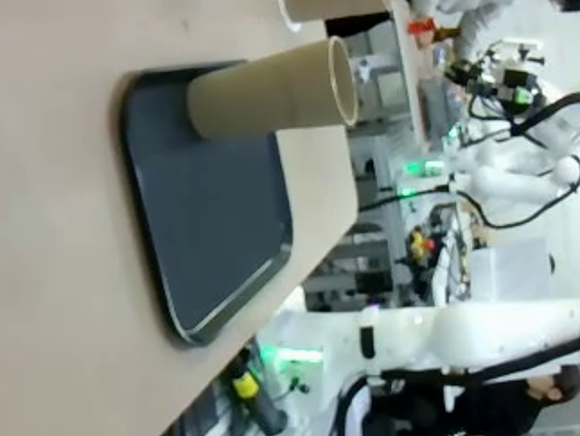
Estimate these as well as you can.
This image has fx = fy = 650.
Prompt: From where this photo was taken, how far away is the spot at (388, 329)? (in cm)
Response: Looks like 109.0 cm.

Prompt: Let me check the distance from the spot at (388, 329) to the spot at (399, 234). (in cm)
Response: Somewhere around 139.4 cm.

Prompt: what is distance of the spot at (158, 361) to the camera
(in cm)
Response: Somewhere near 55.1 cm.

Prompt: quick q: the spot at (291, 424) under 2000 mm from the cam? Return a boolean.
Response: true

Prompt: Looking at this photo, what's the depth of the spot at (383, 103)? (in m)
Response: 3.642 m from the camera.

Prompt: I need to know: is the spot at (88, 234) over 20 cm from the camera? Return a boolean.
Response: true

